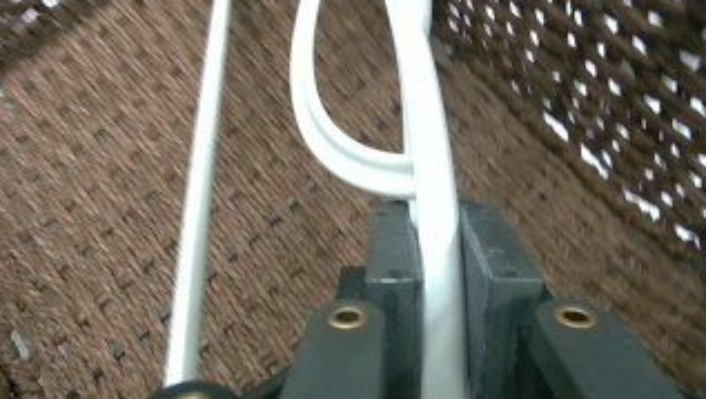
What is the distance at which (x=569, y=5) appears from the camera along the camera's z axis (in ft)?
0.536

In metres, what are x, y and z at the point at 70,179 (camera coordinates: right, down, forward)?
(-0.138, -0.010, 0.247)

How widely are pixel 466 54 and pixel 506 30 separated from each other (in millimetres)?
38

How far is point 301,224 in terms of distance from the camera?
0.224 meters

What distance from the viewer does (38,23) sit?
0.922ft

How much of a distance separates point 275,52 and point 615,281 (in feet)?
0.651

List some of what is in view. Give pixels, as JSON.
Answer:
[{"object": "grey hanger", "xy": [426, 163]}]

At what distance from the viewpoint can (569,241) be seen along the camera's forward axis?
20.4cm

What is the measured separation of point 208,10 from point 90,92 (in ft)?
0.249

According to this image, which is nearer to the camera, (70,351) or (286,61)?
(70,351)

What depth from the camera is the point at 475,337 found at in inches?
3.17

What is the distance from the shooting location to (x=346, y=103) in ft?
0.786

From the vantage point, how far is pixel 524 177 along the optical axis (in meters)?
0.216

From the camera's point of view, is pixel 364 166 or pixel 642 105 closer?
pixel 364 166

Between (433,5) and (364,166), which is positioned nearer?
(364,166)

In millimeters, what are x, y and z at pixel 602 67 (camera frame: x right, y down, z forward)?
(90, -48, 168)

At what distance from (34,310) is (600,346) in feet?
0.794

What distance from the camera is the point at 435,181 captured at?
103 millimetres
